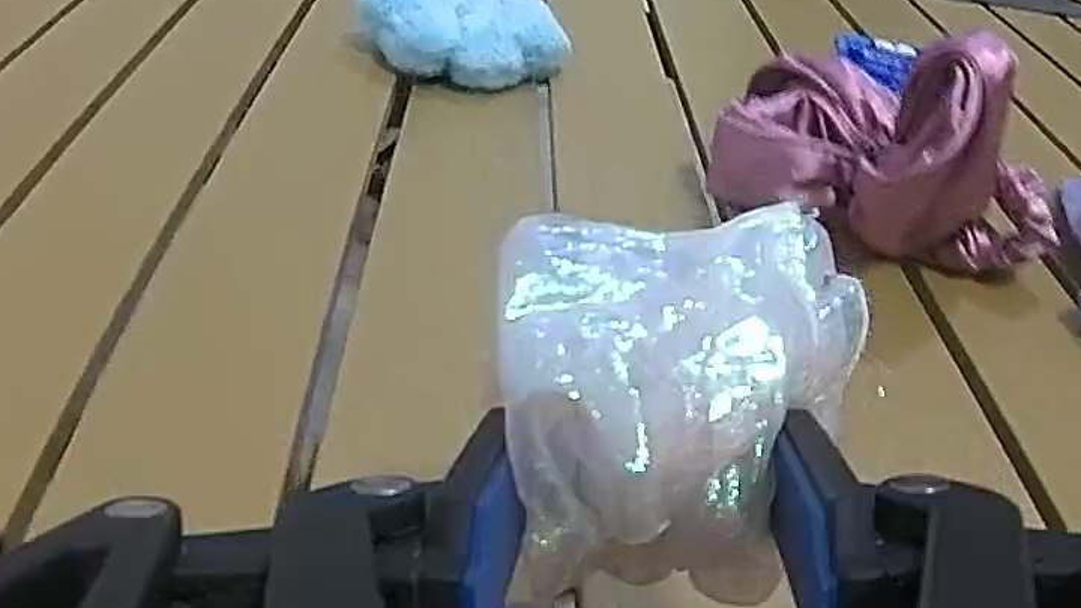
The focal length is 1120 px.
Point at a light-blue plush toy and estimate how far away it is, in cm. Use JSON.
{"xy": [454, 18], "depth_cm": 47.5}
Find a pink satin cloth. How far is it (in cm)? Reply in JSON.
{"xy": [904, 173], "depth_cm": 33.3}
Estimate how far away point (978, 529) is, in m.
0.09
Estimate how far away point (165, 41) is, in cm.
47.8
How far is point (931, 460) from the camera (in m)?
0.28
